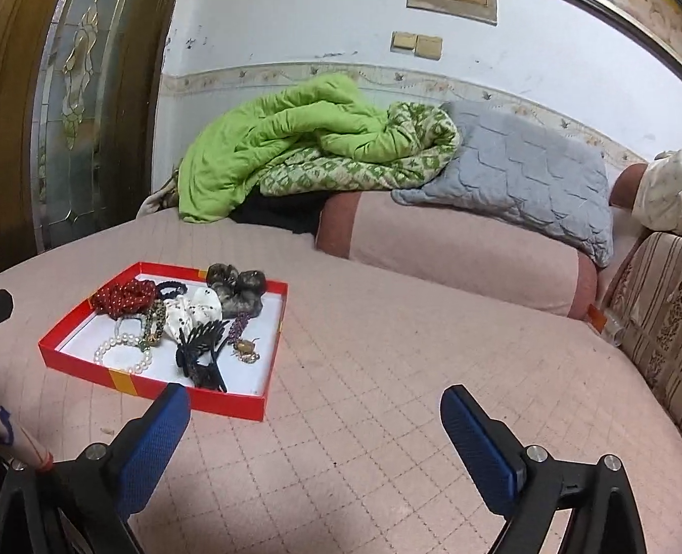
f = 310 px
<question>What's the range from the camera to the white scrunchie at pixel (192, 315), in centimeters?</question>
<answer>Maybe 30.9 cm.</answer>
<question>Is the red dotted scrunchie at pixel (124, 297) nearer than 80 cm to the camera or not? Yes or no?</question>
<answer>yes</answer>
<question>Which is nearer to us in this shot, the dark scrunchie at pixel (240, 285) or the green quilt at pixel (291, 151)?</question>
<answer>The nearer one is the dark scrunchie.</answer>
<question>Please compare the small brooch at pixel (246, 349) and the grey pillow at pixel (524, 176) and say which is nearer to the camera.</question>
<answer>Looks like the small brooch.</answer>
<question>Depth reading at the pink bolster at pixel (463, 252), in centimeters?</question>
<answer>70.9 cm, roughly.</answer>
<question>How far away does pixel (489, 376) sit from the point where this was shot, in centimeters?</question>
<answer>About 38.0 cm from the camera.</answer>
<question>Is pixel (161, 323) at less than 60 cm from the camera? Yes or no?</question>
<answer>yes</answer>
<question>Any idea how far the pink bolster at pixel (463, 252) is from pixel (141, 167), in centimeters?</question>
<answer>Around 125.3 cm.</answer>
